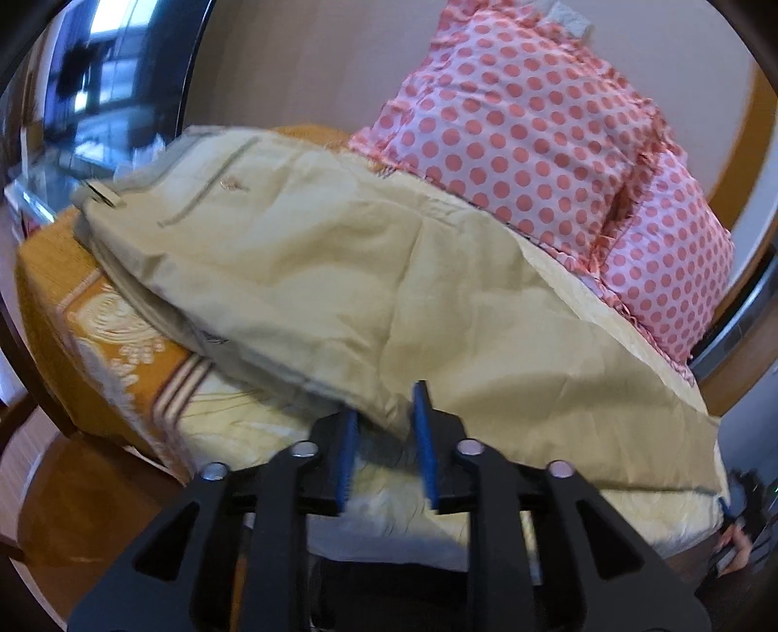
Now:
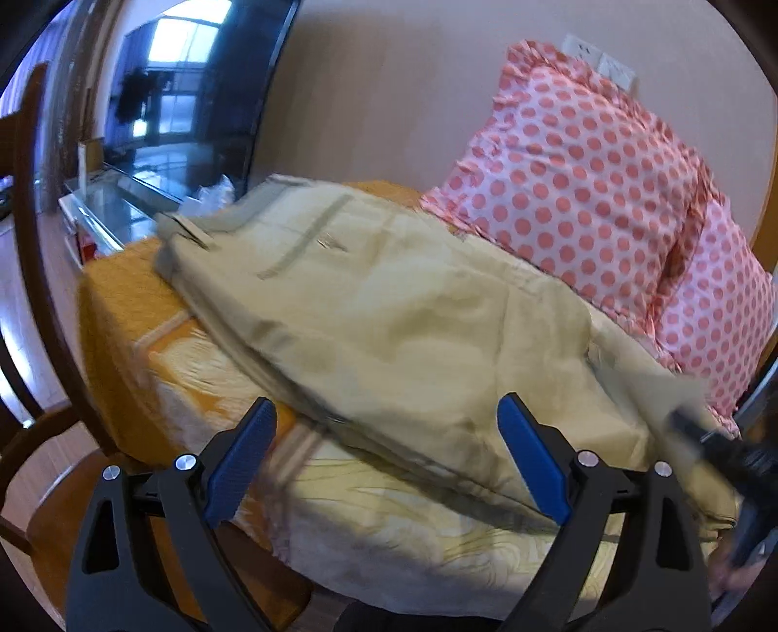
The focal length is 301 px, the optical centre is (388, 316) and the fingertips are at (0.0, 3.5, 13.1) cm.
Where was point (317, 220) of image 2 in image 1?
[222, 165]
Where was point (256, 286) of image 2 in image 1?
[157, 234]
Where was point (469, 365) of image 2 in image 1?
[365, 292]
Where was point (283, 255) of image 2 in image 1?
[186, 203]
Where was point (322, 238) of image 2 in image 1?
[225, 182]
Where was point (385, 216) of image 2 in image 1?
[291, 154]
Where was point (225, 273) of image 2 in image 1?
[129, 226]
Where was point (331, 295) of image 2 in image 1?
[226, 233]
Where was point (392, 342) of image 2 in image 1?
[282, 271]
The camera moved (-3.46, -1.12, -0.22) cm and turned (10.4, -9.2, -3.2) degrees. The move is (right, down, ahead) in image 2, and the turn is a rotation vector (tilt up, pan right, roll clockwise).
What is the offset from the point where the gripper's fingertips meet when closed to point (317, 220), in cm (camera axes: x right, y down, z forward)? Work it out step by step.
Match in image 1: (222, 165)
Lens distortion: too large to triangulate
Depth ≈ 22.9 cm
Right of the camera ≈ -5.8 cm
Down from the camera ≈ -7.7 cm
From the fingertips = (right, down, depth) - fingertips = (-5.8, -7.7, 22.9) - (0.0, 3.5, 13.1) = (-5.8, -11.2, 9.8) cm
Between the fingers? no
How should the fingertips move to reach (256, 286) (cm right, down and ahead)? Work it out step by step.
Match in image 1: (157, 234)
Lens distortion: too large to triangulate
Depth ≈ 15.8 cm
Right of the camera ≈ -7.5 cm
Down from the camera ≈ -1.7 cm
From the fingertips = (right, down, depth) - fingertips = (-7.5, -1.7, 15.8) - (0.0, 3.5, 13.1) = (-7.5, -5.2, 2.7) cm
Between the fingers? no
